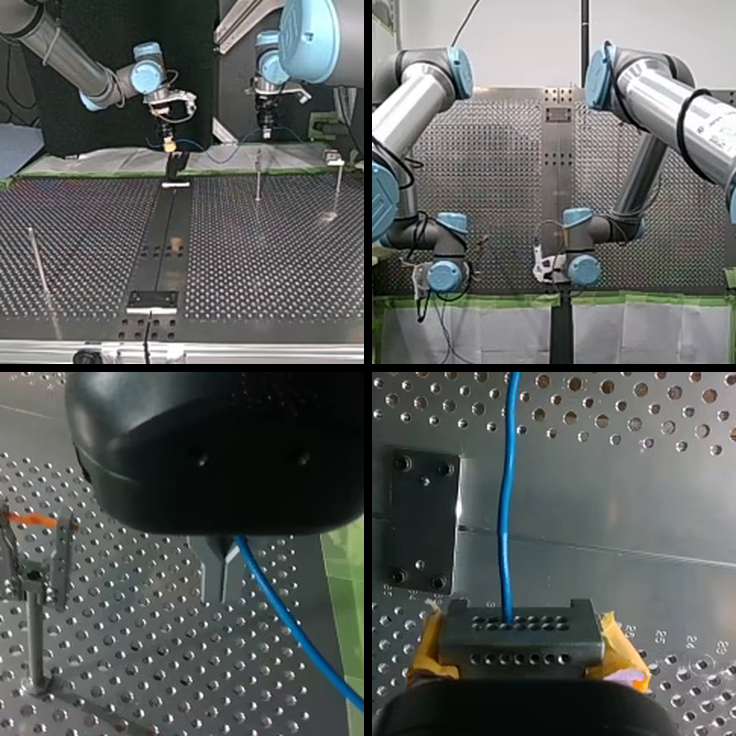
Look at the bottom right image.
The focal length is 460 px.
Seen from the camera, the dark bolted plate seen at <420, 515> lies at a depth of 314 mm.
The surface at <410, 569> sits 323 mm from the camera.
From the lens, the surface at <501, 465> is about 304 mm away.
